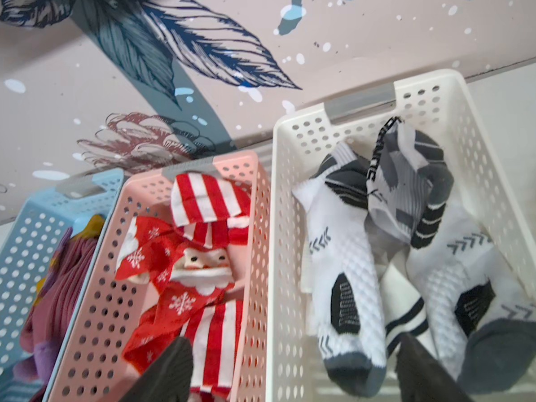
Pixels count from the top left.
Left/right offset of the pink basket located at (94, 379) with respect to the end effector (centimeters)? 22.3 cm to the left
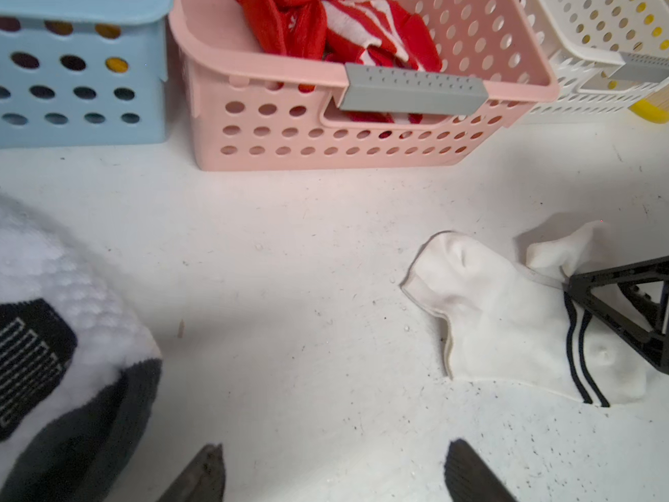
Left/right offset of the pink basket located at (267, 118) with respect to the end effector (centimeters)? 3.0 cm to the left
